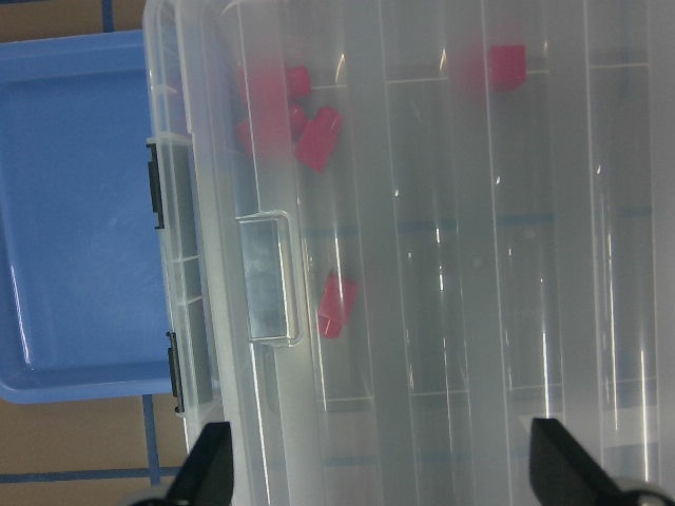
[request] Give me the range from the camera to the spot at pixel <156, 451>.
[reply] 50.5 cm
[request] Camera-to-spot at pixel <334, 156> range?
[reply] 25.3 cm
[request] What's the range from the camera to the spot at pixel <293, 343>?
[reply] 26.3 cm
[request] distance camera the spot at pixel <533, 84>
[reply] 24.5 cm
[request] Work out how far the spot at pixel <586, 482> is from the camera's viewpoint.
[reply] 11.1 cm
[request] please estimate depth for the spot at pixel <321, 139>
[reply] 25.2 cm
[request] Now find how far the spot at pixel <586, 482> is from the spot at pixel <156, 451>.
[reply] 48.8 cm
[request] If you measured straight from the spot at pixel <321, 139> to the spot at pixel <334, 156> with a ruler, what would you get?
[reply] 1.1 cm
